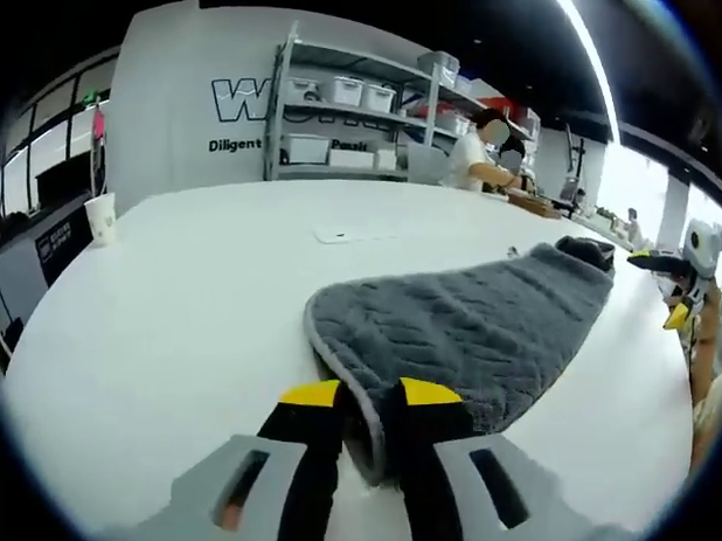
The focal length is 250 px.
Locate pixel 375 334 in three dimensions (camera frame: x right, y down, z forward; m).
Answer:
(0.010, 0.044, 0.166)

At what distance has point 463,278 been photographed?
10.17 inches

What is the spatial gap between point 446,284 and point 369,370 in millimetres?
138

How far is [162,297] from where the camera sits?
18.2 centimetres

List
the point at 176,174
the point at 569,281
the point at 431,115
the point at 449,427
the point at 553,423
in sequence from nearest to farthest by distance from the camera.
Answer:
the point at 449,427 < the point at 553,423 < the point at 569,281 < the point at 176,174 < the point at 431,115

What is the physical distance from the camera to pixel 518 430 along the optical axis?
4.17 inches

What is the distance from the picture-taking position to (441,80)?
6.710 ft

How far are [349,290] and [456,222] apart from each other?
0.41 meters

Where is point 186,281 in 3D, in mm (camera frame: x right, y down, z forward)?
(-183, 11, 213)

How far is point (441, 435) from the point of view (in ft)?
0.22

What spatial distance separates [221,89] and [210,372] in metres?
2.61

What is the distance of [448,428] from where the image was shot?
2.70 inches

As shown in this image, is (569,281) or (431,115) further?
(431,115)

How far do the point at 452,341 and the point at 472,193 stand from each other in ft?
4.04

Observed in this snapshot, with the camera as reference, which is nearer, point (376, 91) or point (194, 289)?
point (194, 289)

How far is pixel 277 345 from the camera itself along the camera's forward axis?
0.16m

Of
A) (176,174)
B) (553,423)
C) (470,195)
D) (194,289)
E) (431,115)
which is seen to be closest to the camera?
(553,423)

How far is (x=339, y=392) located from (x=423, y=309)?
0.377ft

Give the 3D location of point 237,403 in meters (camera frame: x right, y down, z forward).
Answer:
(-0.071, 0.076, 0.114)

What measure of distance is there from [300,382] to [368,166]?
2.52 metres

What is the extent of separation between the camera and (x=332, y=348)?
149 millimetres

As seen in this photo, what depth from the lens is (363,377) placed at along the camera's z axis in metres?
0.12

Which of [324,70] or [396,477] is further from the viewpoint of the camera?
[324,70]
